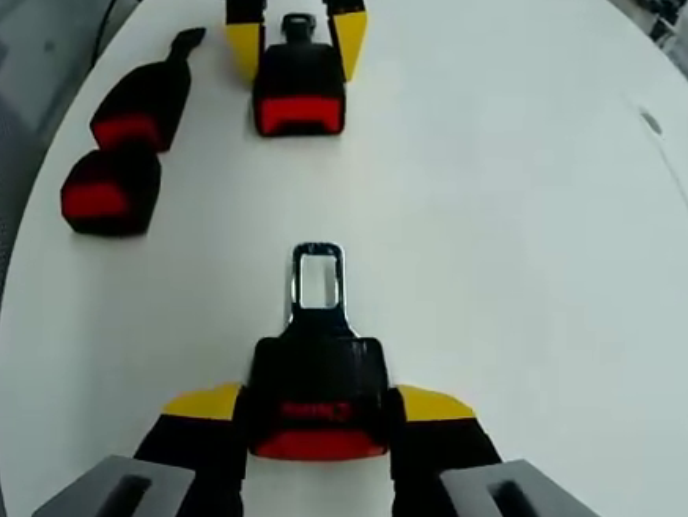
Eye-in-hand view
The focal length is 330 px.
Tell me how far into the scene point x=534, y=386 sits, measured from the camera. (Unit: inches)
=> About 5.6 in from the camera.
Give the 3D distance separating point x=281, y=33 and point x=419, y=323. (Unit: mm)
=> Estimated: 249 mm.
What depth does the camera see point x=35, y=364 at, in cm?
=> Maybe 11.9 cm.
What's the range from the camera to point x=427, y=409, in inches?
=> The depth is 3.7 in.
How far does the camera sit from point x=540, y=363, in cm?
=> Point x=540, y=363 sits about 14.7 cm away.
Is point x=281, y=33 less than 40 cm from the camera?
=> Yes
